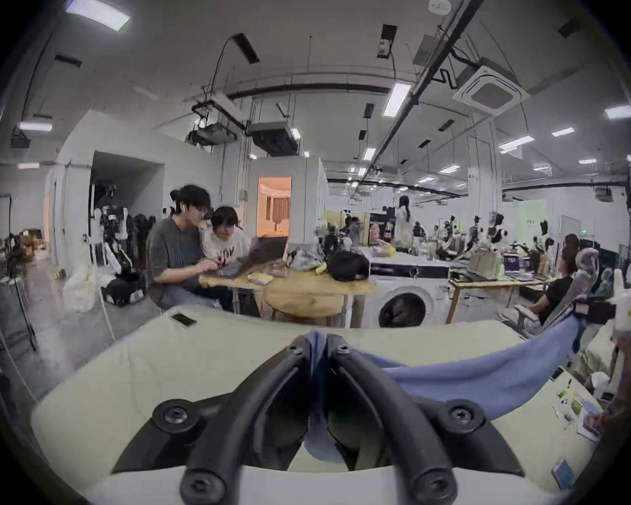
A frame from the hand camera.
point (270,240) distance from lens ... 1.27 meters.
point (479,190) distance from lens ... 4.50 meters.
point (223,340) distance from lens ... 0.69 meters.
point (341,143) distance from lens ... 7.15 meters.
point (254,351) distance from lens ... 0.66 meters.
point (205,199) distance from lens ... 1.09 meters.
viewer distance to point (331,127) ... 6.77 meters.
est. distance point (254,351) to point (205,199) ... 0.97 meters.
